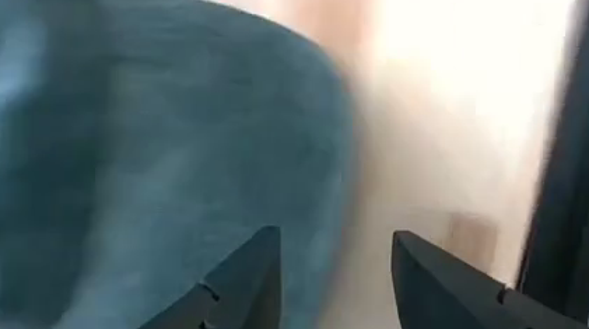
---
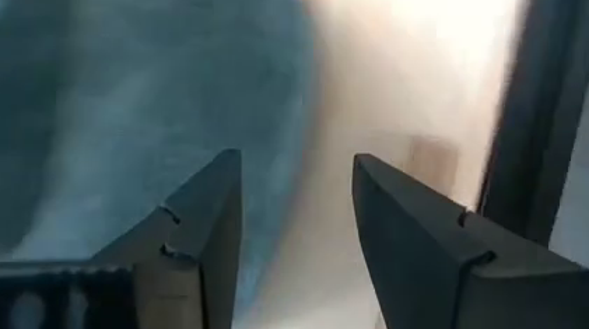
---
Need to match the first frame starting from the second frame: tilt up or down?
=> up
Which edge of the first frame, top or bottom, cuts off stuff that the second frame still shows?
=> bottom
